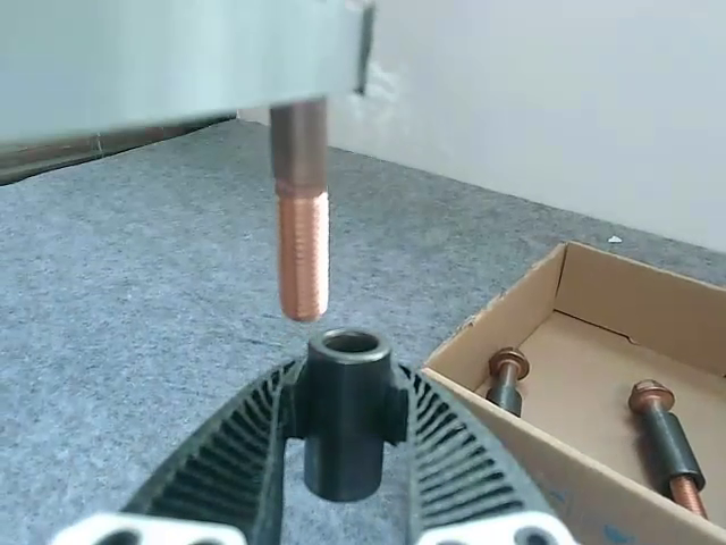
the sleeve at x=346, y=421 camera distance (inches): 4.4
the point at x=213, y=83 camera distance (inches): 2.4
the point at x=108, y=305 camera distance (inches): 14.3
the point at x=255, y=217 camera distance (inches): 18.8
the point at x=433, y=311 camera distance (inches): 13.8
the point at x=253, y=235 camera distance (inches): 17.6
